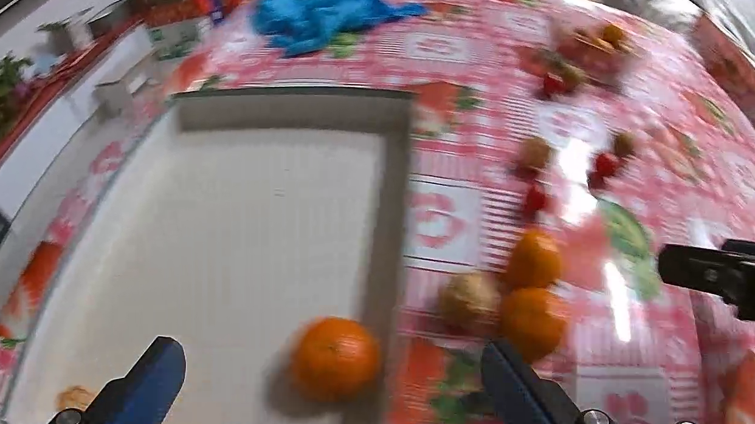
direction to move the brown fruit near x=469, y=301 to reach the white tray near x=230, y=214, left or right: left
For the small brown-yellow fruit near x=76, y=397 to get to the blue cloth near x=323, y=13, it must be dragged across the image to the right.
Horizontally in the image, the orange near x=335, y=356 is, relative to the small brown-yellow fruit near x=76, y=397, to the right.
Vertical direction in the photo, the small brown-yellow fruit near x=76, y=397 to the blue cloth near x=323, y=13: up.
